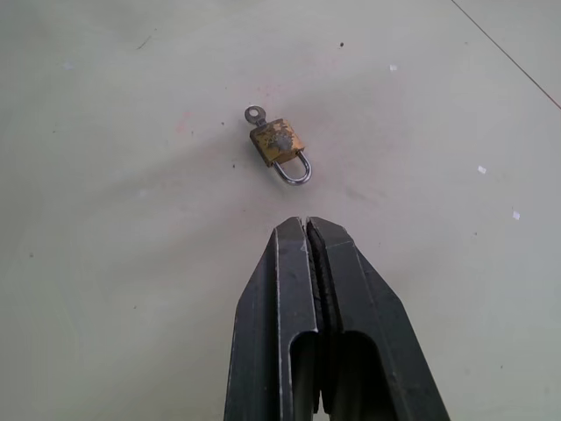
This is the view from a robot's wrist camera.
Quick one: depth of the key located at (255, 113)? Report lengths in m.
0.202 meters
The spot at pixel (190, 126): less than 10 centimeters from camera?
no
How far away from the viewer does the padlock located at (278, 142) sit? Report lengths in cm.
18.8 centimeters
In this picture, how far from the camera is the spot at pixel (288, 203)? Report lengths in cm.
18.4 centimeters
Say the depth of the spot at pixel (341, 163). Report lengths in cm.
20.0 centimeters
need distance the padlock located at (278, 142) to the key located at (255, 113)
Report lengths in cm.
2.7 centimeters
